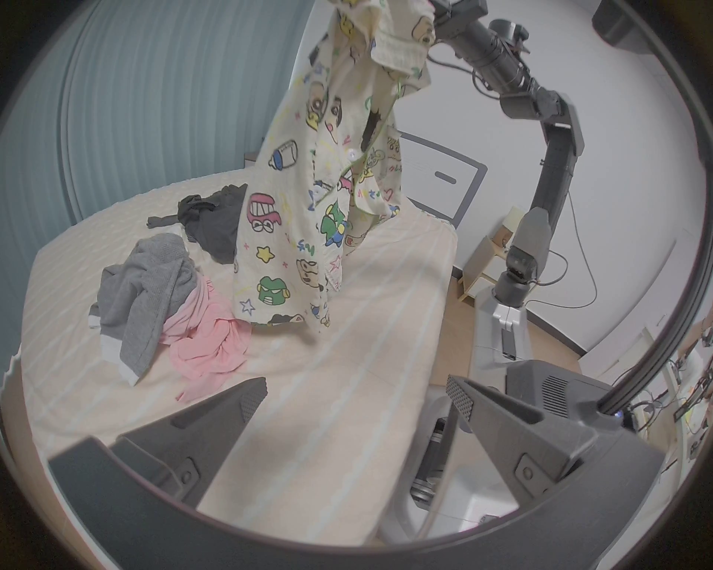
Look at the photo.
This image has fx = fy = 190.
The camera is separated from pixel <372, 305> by 46.0 cm.
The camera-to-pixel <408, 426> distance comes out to 27.4 cm.
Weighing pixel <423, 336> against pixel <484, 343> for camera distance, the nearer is pixel <484, 343>.
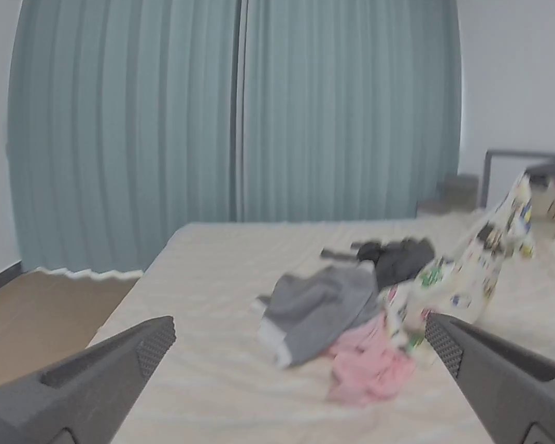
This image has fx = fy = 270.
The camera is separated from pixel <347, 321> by 47.9 cm.
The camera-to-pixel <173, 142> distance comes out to 148.1 cm.
